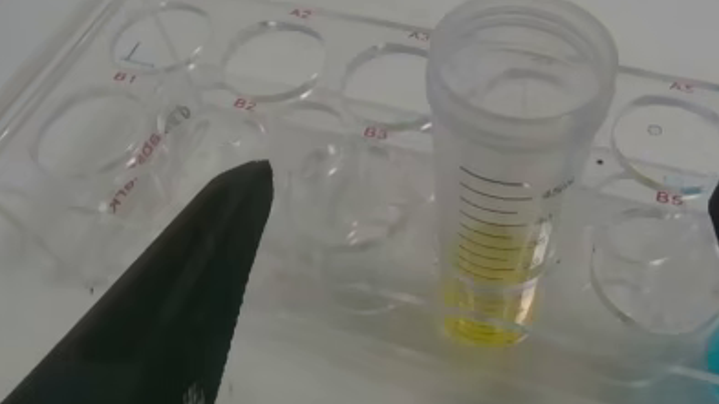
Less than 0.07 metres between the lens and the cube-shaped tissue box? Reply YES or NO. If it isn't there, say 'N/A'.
N/A
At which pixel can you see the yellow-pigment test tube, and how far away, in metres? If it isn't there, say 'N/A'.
x=498, y=154, 0.10 metres
